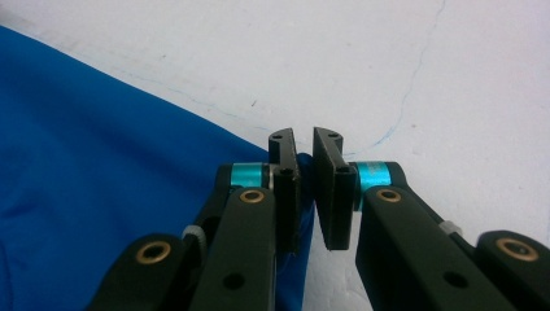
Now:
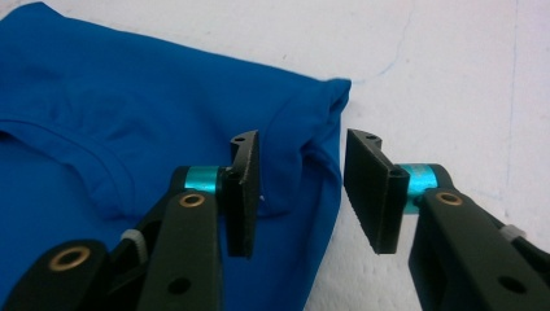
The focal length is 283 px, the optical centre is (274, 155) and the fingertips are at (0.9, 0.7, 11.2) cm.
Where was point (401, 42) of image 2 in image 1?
[407, 95]
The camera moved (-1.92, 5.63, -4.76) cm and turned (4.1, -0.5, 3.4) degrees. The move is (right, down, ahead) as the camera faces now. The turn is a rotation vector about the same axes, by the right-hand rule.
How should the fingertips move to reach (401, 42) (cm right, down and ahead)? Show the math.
Same point in image 1: (407, 95)
Lens distortion: small
With the camera's turn undone = (407, 95) rotated by (-4.1, 0.5, -3.4) degrees = (405, 108)
Shift in y = 108 - 42 = 66 px
Pixels from centre = 108 - 155 = -47 px
Depth = (focal length * move down - pixels from centre * move ahead) / shift = (283 * 5.63 - (-47) * (-4.76)) / 66 = (1593.29 - 223.72) / 66 = 1369.57 / 66 = 20.8 cm
Right of the camera = (x - centre x) * depth / focal length = (401 - 274) * 20.8 / 283 = 9.3 cm
Down from the camera = (y - centre y) * depth / focal length = (42 - 155) * 20.8 / 283 = -8.3 cm
From the fingertips = (right, down, depth) - fingertips = (9.3, -8.3, 20.8) - (0.9, 0.7, 11.2) = (8.4, -9.0, 9.6) cm
Between the fingers? no
